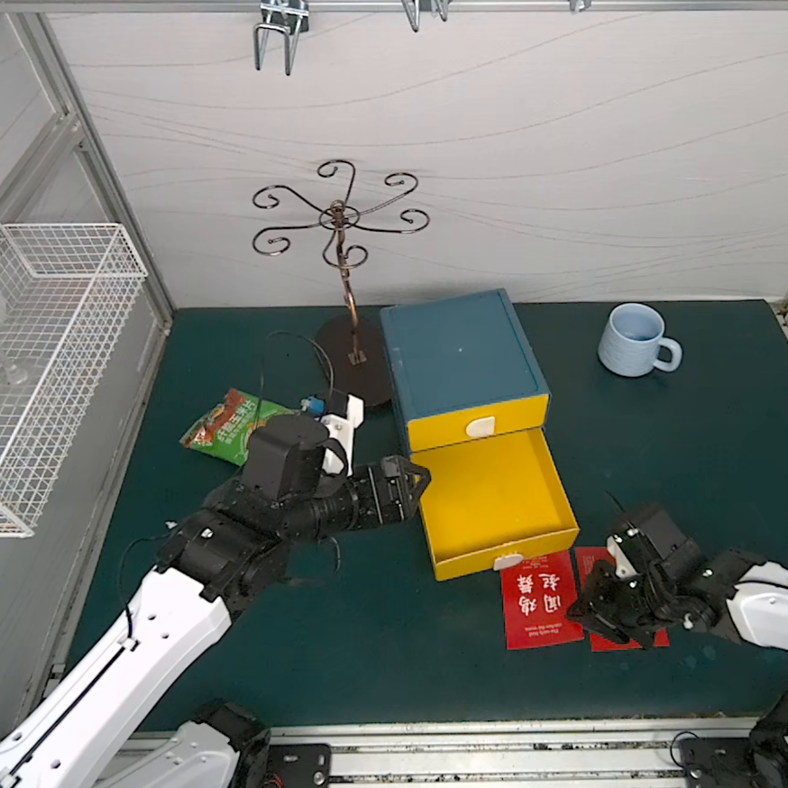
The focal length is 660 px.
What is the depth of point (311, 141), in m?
1.01
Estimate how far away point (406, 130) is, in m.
0.99
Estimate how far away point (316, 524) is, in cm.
61.7
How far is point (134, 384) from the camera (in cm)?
117.9
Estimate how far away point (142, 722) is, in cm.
47.4
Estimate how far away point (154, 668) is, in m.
0.46
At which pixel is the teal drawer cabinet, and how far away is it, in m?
(467, 352), 0.879 m
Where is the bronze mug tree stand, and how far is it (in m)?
(343, 345), 1.081 m
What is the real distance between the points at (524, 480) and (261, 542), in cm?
46.0
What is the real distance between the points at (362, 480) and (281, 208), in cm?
45.0
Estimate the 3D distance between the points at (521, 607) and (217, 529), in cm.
47.5
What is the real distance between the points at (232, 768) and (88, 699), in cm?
25.0
